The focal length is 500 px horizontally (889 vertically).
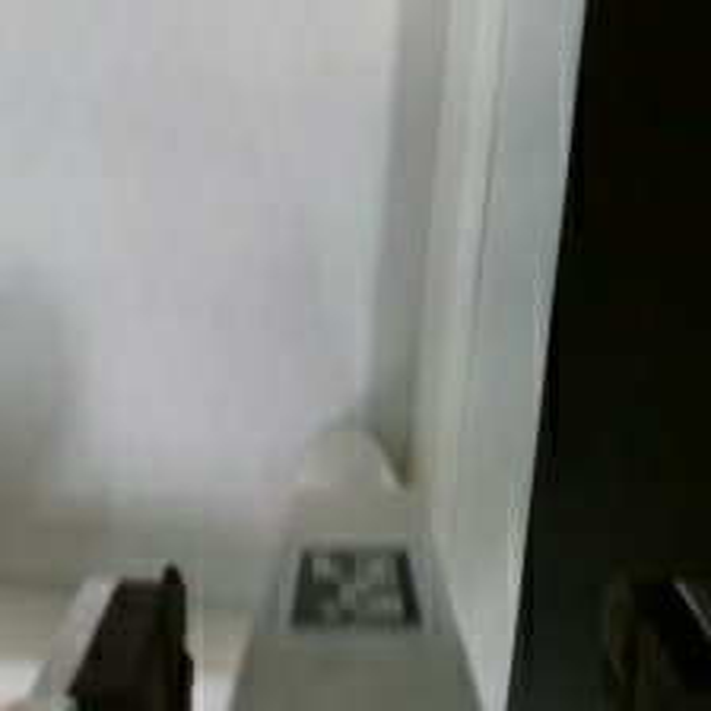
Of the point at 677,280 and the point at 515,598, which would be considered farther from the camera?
the point at 677,280

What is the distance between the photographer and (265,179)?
0.468ft

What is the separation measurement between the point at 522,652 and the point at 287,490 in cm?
8.8

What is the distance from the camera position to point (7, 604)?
0.435 feet

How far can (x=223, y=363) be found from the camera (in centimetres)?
14.5

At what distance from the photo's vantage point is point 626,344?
0.557 feet

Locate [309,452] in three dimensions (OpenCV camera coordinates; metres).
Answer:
(-0.015, 0.017, 0.150)

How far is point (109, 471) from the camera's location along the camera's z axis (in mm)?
142

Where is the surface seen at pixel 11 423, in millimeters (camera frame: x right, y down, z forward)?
(-95, 11, 137)

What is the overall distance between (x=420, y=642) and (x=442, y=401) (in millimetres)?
59

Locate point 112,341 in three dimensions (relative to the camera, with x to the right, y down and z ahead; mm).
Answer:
(-69, -1, 139)

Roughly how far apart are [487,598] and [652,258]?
8.9cm

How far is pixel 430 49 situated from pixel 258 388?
75 mm

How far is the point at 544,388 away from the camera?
166 millimetres

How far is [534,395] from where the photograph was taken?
13.4cm

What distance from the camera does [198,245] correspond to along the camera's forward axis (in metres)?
0.14

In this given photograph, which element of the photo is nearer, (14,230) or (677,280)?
(14,230)

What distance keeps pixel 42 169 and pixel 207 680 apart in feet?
0.28

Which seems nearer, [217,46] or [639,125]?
[217,46]

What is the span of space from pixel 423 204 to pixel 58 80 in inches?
3.98

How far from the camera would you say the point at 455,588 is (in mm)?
135
